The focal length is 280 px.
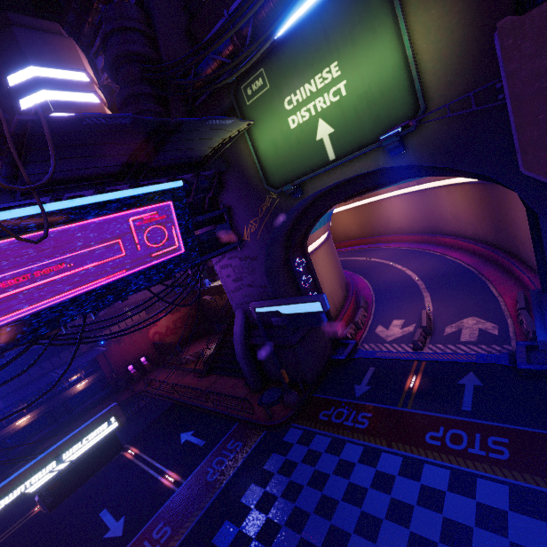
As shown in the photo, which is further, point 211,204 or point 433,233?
point 433,233

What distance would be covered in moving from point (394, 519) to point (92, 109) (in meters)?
46.9

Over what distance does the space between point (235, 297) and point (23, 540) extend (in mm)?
18489

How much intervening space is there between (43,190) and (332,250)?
943 inches

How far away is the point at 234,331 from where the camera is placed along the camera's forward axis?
2112 cm

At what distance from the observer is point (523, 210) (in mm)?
19244

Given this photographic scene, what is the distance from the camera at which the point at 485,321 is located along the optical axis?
19.5m

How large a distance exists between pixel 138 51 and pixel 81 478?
20022mm

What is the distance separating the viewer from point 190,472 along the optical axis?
1631cm

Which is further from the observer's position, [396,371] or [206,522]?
[396,371]

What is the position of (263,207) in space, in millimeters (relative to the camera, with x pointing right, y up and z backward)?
(-590, 3820, -16459)

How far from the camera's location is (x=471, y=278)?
26.1 meters

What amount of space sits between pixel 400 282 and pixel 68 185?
3032 cm

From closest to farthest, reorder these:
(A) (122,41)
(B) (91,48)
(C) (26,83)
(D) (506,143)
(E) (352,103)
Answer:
(D) (506,143), (E) (352,103), (A) (122,41), (C) (26,83), (B) (91,48)

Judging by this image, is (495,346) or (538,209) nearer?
(538,209)

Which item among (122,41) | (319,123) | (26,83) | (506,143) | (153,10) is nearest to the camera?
(506,143)

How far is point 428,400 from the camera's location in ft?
48.8

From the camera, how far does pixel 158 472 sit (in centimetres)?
1729

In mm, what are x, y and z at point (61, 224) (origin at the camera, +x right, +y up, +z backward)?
(-7657, 1780, -10291)

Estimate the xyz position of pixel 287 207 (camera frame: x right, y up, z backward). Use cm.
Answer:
(75, 360, -1550)

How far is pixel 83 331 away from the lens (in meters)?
12.6

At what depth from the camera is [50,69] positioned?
33.0 metres

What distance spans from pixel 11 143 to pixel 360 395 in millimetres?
18491
